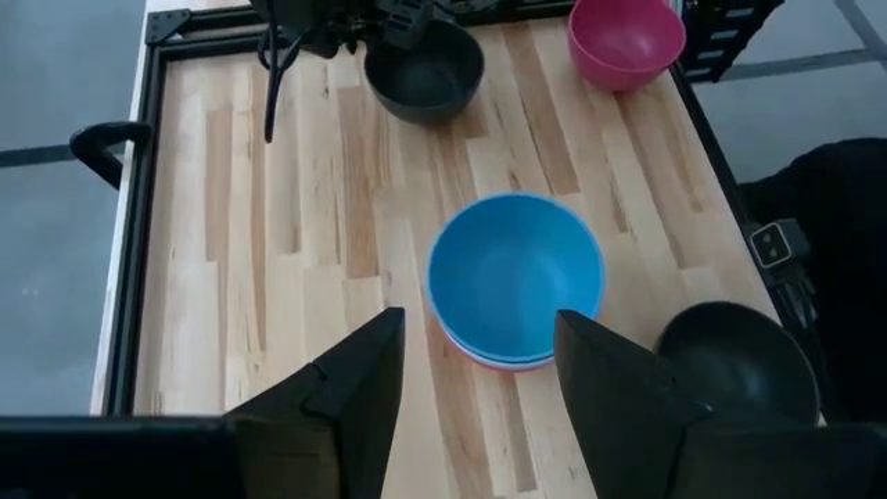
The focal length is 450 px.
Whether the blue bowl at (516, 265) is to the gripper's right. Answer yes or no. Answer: yes
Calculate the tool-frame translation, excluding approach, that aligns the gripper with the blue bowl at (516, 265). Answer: right by 2.2 in / down by 4.2 in
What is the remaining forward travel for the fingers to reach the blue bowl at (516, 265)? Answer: approximately 12.3 in
